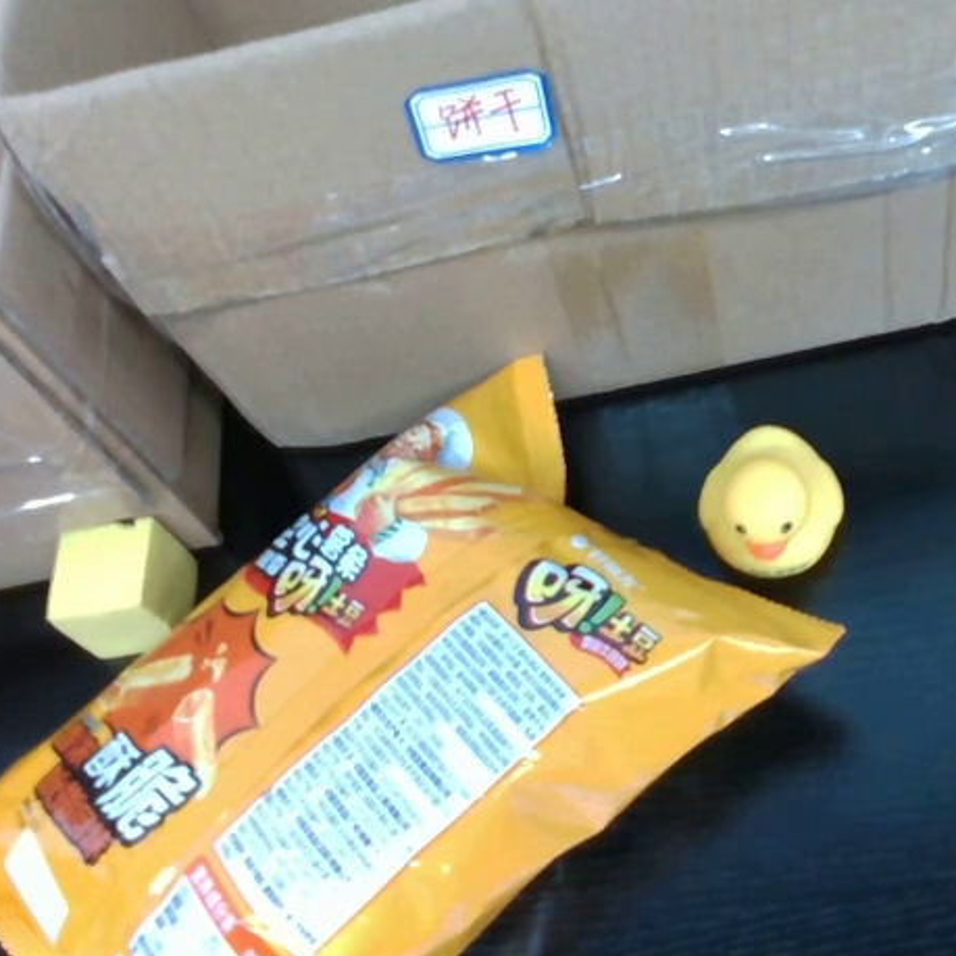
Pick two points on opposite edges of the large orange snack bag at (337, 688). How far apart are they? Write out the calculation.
Physical span ≈ 13.2 cm
Edges: (241, 573), (511, 898)
Span in the image = √((511 − 241)² + (898 − 573)²) = 423 px
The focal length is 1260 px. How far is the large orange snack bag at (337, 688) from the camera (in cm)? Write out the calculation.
Distance from the camera = focal length × physical span / span in the image = 1260 × 13.2 / 423 = 39.3 cm
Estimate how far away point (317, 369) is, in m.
0.45
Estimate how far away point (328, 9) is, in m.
0.52
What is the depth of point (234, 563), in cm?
47.6
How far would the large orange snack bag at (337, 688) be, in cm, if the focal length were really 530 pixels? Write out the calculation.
Distance from the camera = focal length × physical span / span in the image = 530 × 13.2 / 423 = 16.5 cm
